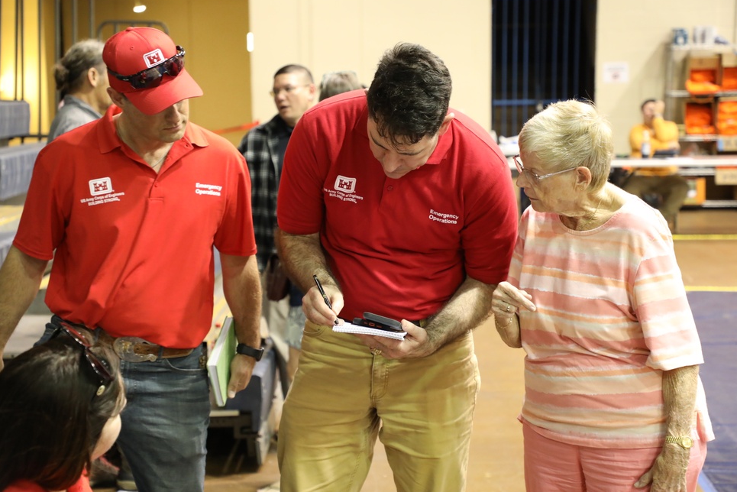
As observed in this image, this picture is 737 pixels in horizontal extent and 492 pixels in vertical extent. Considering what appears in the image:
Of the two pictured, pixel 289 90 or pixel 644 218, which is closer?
pixel 644 218

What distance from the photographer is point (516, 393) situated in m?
5.16

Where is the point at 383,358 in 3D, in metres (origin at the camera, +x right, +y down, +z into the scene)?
(0.04, 0.33, 2.36)

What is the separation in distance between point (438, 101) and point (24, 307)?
1382 mm

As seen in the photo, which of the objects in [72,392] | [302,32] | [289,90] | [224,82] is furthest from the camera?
[224,82]

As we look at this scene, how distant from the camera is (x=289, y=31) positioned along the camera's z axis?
10850 millimetres

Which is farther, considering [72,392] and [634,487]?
[634,487]

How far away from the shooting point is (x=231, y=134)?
1469 cm

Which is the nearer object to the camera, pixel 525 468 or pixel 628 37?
pixel 525 468

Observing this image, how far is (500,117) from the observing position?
14.7 meters

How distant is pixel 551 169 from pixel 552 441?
2.52 ft

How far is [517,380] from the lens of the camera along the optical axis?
5413mm

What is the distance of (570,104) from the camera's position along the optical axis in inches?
84.4

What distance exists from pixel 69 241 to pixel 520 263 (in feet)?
4.37

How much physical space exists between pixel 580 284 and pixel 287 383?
2.69 meters

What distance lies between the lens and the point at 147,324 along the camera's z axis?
237 cm

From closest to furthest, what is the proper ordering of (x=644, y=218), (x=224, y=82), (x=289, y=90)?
(x=644, y=218) → (x=289, y=90) → (x=224, y=82)

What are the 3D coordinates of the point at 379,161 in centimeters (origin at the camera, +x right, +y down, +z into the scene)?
(3, -24, 227)

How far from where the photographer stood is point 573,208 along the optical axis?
2146mm

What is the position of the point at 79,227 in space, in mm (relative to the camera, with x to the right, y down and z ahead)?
(-851, -55, 2356)

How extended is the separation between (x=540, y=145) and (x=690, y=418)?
81 centimetres

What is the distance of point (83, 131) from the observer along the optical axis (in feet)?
7.95

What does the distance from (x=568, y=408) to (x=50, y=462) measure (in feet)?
4.35
